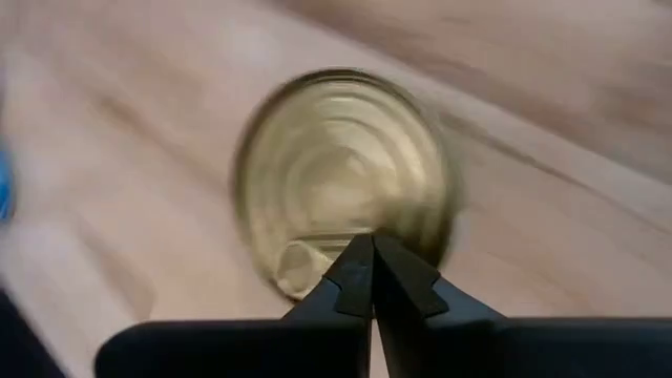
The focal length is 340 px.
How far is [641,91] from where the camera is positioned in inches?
4.02

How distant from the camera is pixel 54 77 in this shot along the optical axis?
0.860 ft

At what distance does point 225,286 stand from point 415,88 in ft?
0.469

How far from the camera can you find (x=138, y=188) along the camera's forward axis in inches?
8.64

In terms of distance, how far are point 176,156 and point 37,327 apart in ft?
0.802

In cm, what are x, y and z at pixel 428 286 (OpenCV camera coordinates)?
(1.8, 2.0, 7.0)

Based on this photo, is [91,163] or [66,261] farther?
[66,261]

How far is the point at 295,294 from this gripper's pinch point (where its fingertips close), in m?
0.036

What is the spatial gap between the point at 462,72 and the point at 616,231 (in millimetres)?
73

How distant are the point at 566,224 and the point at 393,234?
5.8cm

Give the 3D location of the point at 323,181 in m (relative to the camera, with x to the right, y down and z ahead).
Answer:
(-0.007, -0.003, 0.125)

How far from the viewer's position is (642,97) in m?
0.102

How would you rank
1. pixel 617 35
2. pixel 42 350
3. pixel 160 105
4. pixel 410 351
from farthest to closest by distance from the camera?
pixel 42 350
pixel 160 105
pixel 617 35
pixel 410 351

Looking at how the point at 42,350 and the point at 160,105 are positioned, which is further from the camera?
the point at 42,350

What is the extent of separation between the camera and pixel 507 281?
12.2cm

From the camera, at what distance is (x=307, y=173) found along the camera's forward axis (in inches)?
5.00

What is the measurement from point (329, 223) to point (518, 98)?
7.9 centimetres

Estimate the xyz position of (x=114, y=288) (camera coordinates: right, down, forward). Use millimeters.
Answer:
(-161, 70, 238)

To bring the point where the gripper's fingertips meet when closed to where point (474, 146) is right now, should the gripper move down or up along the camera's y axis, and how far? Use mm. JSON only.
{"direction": "up", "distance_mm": 34}

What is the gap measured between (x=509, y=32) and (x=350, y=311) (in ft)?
0.363

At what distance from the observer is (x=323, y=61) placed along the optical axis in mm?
151

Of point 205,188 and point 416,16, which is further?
point 205,188

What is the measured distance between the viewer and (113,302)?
24.0 cm

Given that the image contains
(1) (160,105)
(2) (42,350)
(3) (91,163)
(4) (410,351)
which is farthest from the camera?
(2) (42,350)

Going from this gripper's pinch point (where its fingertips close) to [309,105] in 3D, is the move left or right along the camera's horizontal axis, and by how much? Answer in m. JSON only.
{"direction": "left", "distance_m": 0.023}

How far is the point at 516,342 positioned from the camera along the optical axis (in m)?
0.034

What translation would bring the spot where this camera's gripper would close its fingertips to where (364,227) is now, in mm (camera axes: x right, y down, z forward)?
(-3, -5, 11)
